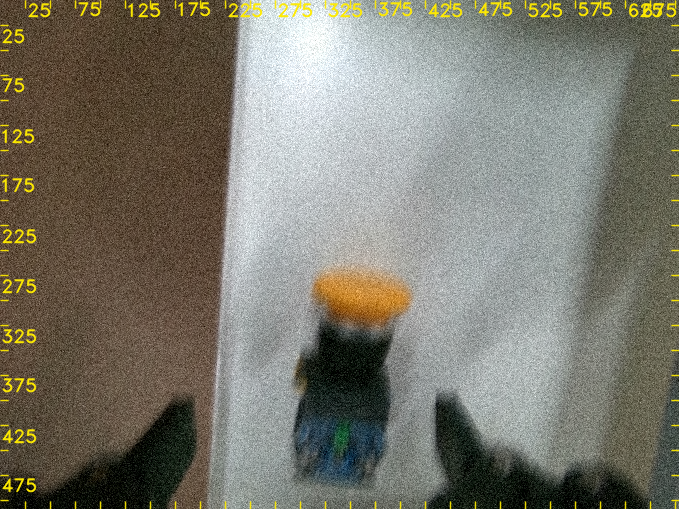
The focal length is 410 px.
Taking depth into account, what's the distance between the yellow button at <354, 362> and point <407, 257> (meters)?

0.053

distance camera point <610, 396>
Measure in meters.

0.199

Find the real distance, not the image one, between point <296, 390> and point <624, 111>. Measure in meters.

0.194

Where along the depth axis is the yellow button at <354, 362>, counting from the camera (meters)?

0.165

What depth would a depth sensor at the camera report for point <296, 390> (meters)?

0.195

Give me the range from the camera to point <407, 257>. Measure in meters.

0.186

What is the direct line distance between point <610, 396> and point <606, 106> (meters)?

0.136

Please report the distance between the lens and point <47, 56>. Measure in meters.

0.172

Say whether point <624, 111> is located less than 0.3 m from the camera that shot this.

Yes

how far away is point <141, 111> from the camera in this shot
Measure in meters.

0.175

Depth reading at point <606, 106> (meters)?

0.177

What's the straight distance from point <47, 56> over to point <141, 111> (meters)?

0.045

